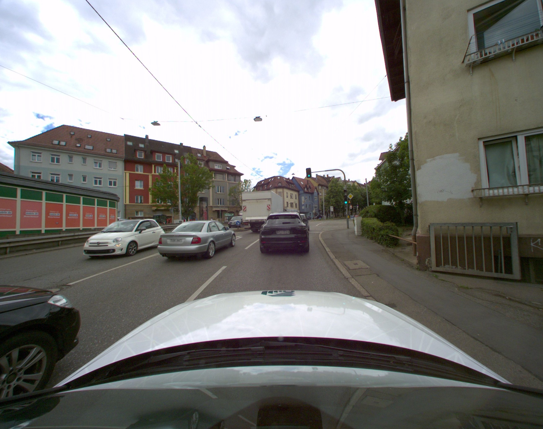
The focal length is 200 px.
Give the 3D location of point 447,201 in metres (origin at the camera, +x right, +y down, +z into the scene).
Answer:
(4.06, -0.27, 4.80)

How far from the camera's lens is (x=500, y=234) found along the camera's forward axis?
427 centimetres

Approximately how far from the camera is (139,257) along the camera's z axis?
7.80 meters

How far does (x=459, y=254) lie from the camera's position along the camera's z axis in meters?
4.58

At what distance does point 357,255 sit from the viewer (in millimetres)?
6733

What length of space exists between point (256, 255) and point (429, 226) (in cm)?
538

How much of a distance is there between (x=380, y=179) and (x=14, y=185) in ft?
71.7

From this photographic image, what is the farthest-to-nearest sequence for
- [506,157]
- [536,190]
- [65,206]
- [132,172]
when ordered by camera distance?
1. [132,172]
2. [65,206]
3. [506,157]
4. [536,190]

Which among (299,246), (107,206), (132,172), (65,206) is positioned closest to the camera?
(299,246)

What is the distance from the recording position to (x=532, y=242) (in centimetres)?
399

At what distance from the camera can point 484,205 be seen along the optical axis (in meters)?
4.45

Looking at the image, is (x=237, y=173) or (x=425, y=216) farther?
(x=237, y=173)

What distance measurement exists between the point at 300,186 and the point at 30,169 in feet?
220

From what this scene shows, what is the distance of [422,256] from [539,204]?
224 cm

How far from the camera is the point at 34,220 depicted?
1143 cm

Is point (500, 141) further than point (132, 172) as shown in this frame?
No

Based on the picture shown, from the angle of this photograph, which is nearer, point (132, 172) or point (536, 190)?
point (536, 190)

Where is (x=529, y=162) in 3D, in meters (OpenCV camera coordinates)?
(5.25, -1.03, 4.20)

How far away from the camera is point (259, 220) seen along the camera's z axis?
659 inches

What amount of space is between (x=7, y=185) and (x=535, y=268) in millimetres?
19925

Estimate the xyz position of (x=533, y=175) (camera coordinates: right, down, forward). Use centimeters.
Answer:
(530, -77, 418)

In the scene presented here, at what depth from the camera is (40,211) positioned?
1174 cm

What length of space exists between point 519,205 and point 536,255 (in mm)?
1001
